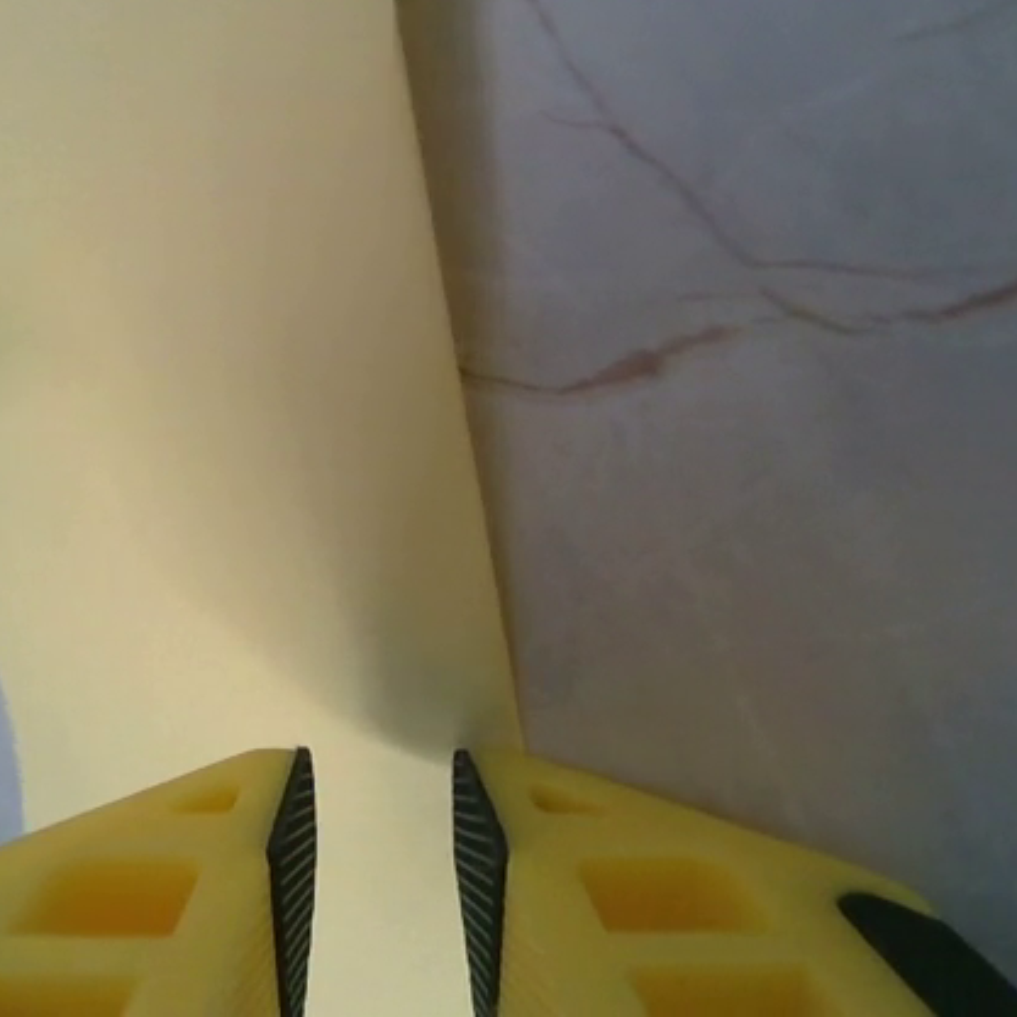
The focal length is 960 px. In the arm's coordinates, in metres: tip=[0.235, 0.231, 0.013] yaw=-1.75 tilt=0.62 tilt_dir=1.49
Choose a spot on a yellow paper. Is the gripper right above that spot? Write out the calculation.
Yellow paper: pixel (76, 101)
Spot straight below the gripper: (415, 762)
Error right in the image: about -0.034 m
Error up in the image: about 0.061 m
Image right, in the arm's axes = (cos(yaw), sin(yaw)) = (cos(-1.75), sin(-1.75)) = (-0.178, -0.984)
Image up, in the arm's axes = (-sin(yaw), cos(yaw)) = (0.984, -0.178)
Move = error right * image right + error up * image up = -0.034 * (-0.178, -0.984) + 0.061 * (0.984, -0.178) = (0.066, 0.023) m
Target = tip + move = (0.235, 0.231) + (0.066, 0.023) = (0.301, 0.254) m
Distance to move = sqrt(0.066^2 + 0.023^2) = 0.070 m
Lined up (within 0.02 m)? 0.070 >= 0.02, so no
